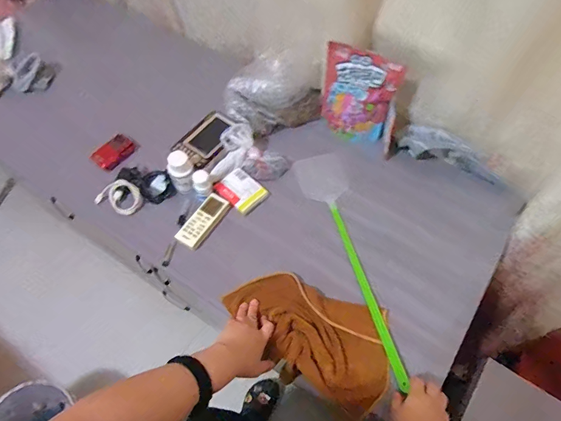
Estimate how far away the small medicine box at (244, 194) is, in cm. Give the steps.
Edge pixels: (225, 177), (258, 205)
Actual size ≈ 9.2 cm
Apparent size = √((258 − 225)² + (205 − 177)²) = 43 px
Focal length ≈ 370 px
Distance = focal length × actual size / apparent size = 370 × 9.2 / 43 = 79.2 cm
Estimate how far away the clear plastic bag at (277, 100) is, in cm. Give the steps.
Edge pixels: (224, 95), (319, 95)
Actual size ≈ 20.3 cm
Apparent size = 319 − 224 = 95 px
Distance = focal length × actual size / apparent size = 370 × 20.3 / 95 = 79.1 cm
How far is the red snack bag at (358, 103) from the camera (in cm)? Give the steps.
Edge pixels: (371, 52), (351, 140)
Actual size ≈ 18.6 cm
Apparent size = √((371 − 351)² + (140 − 52)²) = 90 px
Distance = focal length × actual size / apparent size = 370 × 18.6 / 90 = 76.5 cm
